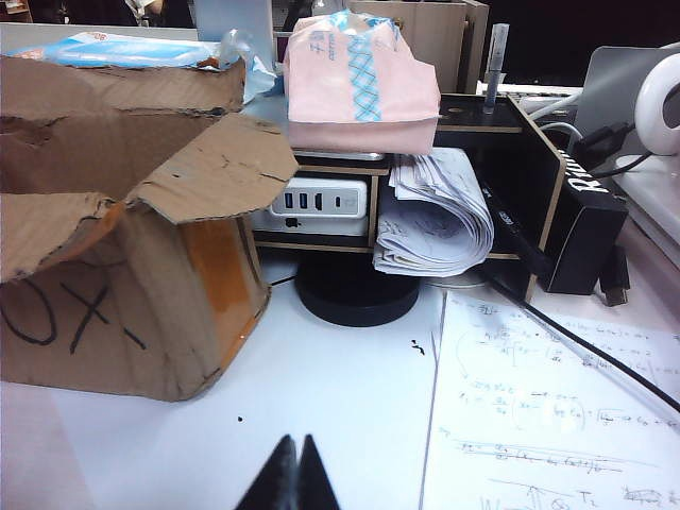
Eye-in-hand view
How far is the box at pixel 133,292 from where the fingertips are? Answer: 18.3 cm
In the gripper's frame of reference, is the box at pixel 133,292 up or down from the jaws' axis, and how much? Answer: down by 6.5 cm
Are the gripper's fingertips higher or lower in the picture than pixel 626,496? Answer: higher
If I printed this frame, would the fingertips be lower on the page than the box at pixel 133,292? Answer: yes
